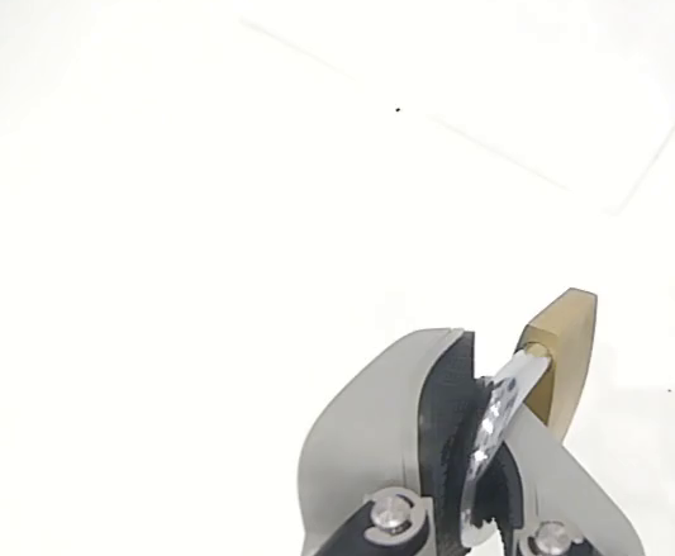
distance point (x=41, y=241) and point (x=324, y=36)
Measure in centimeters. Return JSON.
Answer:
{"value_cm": 16.0}
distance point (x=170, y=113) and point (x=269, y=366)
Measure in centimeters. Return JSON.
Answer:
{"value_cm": 12.7}
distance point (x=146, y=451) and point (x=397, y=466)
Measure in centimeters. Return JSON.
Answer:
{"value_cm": 20.5}
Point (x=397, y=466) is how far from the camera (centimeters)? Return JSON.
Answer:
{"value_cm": 9.5}
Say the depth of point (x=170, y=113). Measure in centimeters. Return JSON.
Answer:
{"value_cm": 31.0}
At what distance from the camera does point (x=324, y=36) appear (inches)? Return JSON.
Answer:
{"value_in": 11.5}
